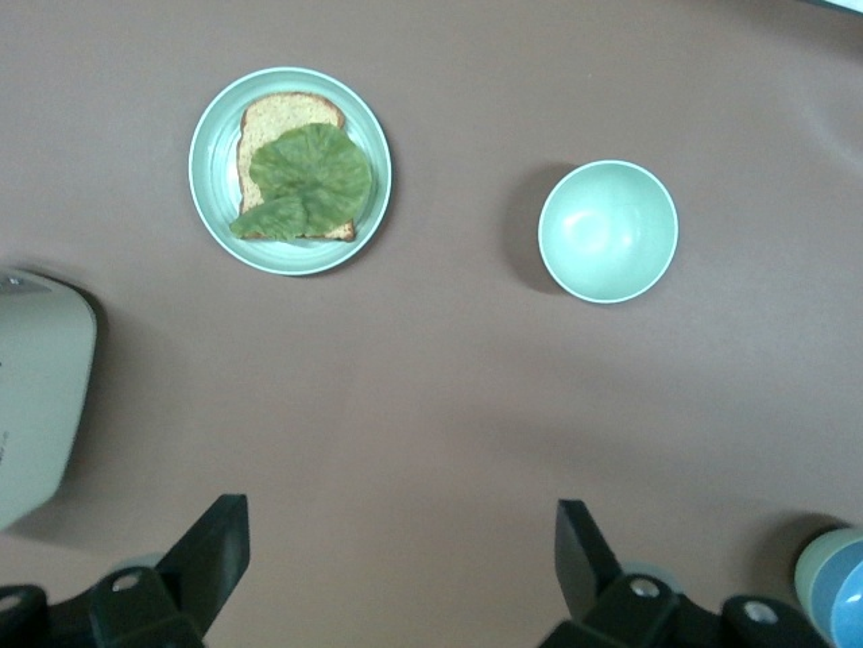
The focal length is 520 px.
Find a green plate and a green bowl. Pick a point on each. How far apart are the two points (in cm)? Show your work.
Green plate: at (213, 182), depth ≈ 52.3 cm
Green bowl: at (610, 216), depth ≈ 54.0 cm
Gap in the image plane ≈ 40.5 cm
Depth gap = 54.0 − 52.3 = 1.7 cm
Total distance = √(gap in the image plane² + depth gap²) = √(40.5² + 1.7²) = 40.5 cm
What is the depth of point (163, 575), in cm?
11.4
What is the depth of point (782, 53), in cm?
53.3
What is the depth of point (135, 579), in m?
0.106
